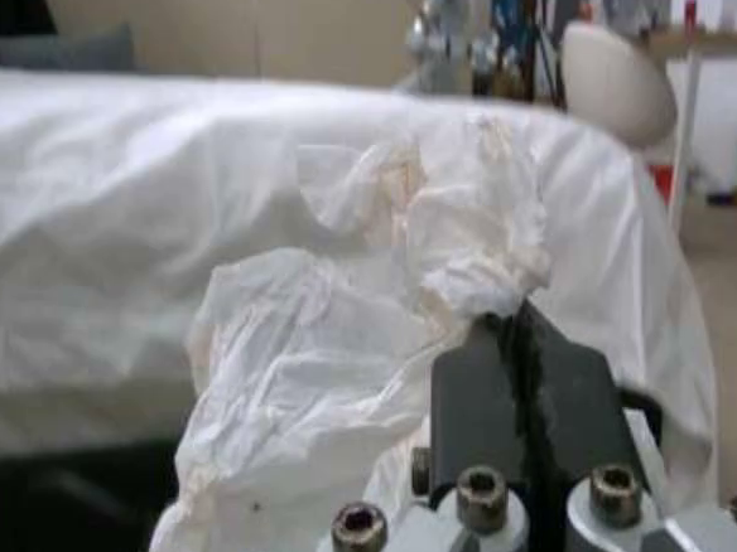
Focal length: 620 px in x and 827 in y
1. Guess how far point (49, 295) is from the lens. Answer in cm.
about 54.2 cm
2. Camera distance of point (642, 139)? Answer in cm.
about 267.3 cm
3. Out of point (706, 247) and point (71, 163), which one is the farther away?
point (706, 247)
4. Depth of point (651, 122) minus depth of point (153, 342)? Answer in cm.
about 213.3 cm
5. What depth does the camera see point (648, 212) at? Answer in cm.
about 61.8 cm
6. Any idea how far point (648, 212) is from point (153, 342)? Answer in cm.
about 48.7 cm
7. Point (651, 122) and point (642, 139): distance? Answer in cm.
about 7.1 cm
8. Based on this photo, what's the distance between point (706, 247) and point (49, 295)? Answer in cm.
about 291.3 cm
